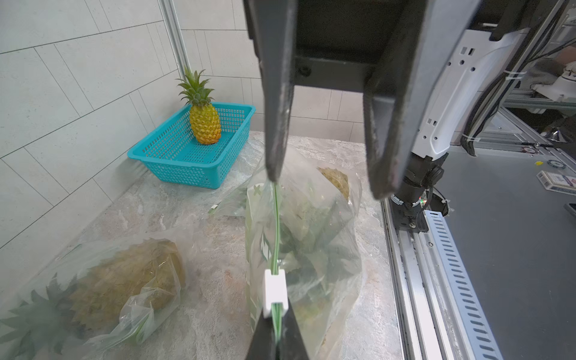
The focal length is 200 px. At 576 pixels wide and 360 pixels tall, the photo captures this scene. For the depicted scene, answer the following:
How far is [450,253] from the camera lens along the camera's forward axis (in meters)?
0.41

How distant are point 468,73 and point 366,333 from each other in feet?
1.35

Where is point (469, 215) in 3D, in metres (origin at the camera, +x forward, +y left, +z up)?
(0.482, -0.456, -0.061)

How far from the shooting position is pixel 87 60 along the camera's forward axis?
1.507ft

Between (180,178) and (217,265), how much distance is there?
262mm

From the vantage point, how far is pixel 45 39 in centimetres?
39.0

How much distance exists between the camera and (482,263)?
39.9 cm

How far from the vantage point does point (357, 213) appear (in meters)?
0.49

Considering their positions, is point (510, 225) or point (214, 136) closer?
point (510, 225)

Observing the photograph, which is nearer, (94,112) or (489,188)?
(94,112)

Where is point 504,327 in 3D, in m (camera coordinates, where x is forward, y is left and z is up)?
(0.329, -0.370, -0.213)

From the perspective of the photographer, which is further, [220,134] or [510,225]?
[220,134]

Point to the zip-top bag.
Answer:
[311, 236]

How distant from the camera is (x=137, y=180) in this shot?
59.6 cm

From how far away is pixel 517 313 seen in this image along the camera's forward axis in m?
0.34

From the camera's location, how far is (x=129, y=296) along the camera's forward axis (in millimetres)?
278

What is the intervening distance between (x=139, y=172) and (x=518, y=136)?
1298 mm

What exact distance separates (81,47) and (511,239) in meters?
1.02
